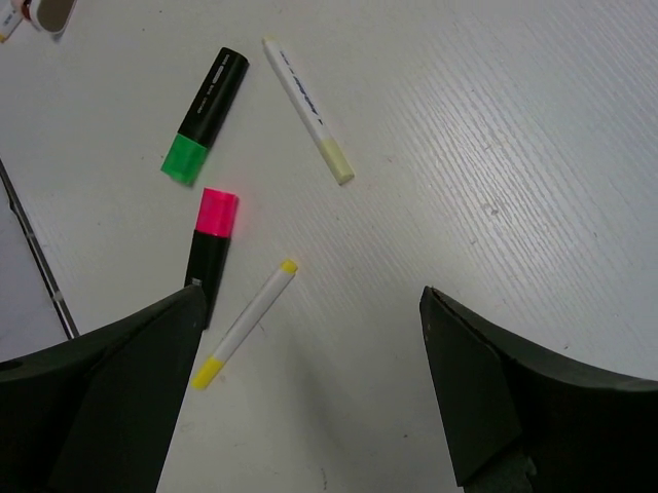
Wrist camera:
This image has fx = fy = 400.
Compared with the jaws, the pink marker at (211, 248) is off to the left.
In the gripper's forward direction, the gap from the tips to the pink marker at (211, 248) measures 4.2 inches.
